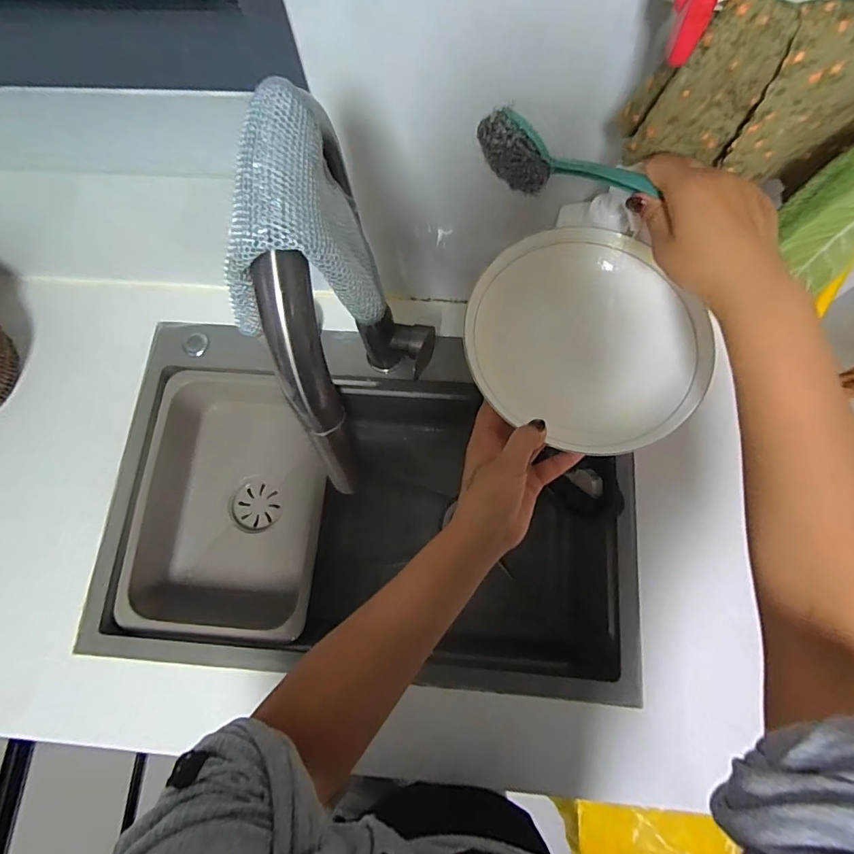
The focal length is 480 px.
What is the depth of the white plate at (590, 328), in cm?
41.9
